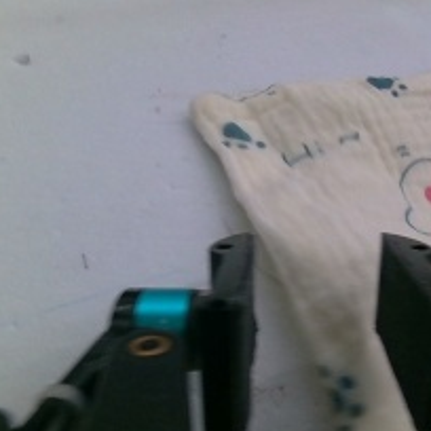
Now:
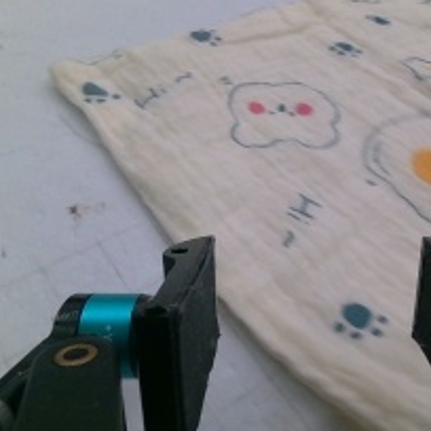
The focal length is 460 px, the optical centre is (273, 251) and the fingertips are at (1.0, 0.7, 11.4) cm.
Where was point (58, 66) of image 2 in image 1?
[200, 100]
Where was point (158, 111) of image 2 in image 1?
[311, 172]
